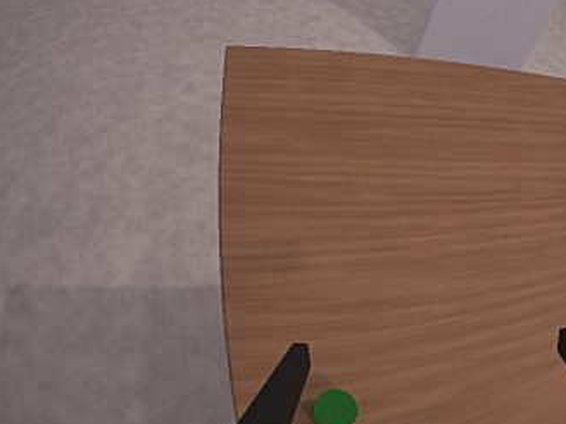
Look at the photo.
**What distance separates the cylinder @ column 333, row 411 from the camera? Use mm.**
Roughly 201 millimeters.

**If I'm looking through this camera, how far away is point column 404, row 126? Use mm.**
Roughly 367 millimeters.

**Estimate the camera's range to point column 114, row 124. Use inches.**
Roughly 54.3 inches.

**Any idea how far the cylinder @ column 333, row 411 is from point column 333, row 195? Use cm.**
Roughly 16.3 centimeters.

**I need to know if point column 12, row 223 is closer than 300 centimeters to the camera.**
Yes.

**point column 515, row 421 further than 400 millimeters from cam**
No.

